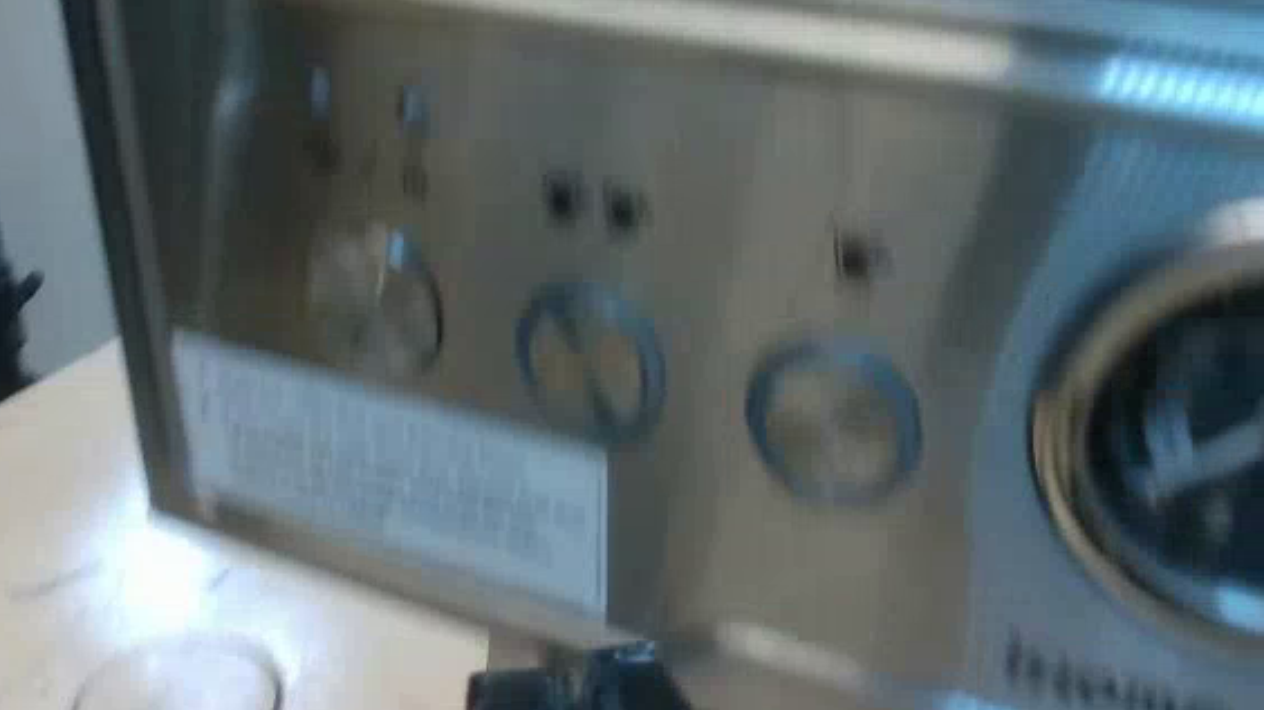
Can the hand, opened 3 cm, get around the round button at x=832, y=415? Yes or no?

yes

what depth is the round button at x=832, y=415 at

The camera is 15.3 cm from the round button at x=832, y=415.

